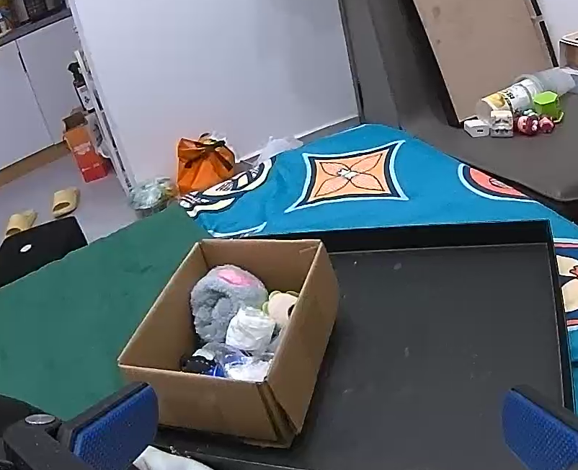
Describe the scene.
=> An open box of mixed items, including something grey and fluffy, sits at the edge of a black tray-like surface between two blue gripper pads. Green and patterned teal cloths lie around it. Behind are a white panel, an orange bag, a pair of yellowish slippers and a dark surface holding small toys and a clear container.
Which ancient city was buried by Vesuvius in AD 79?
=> Pompeii
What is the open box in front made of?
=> Brown cardboard
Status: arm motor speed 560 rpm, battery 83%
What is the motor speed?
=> 560 rpm
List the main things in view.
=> A box of soft items, a black tray, green and teal cloths, an orange bag, slippers, small toys, a clear container and blue gripper pads.
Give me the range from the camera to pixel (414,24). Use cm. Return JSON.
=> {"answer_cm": 98.4}
